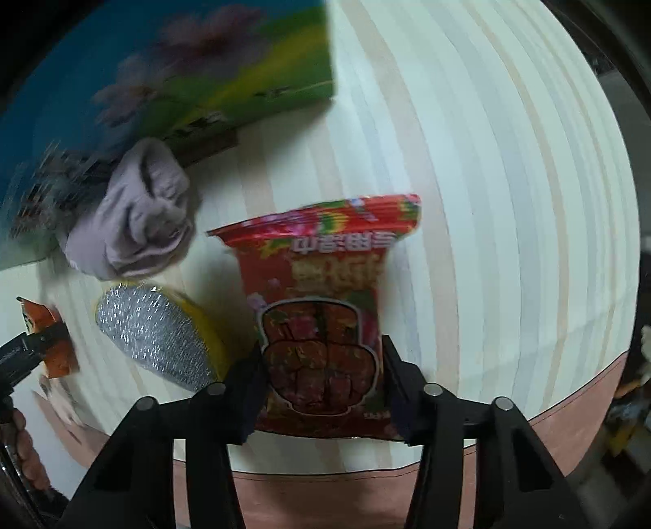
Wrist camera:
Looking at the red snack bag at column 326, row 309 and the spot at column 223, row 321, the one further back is the spot at column 223, row 321.
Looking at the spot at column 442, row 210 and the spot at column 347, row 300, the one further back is the spot at column 442, row 210.
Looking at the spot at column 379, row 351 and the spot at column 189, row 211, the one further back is the spot at column 189, row 211.
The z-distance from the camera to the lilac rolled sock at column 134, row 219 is 8.4 cm.
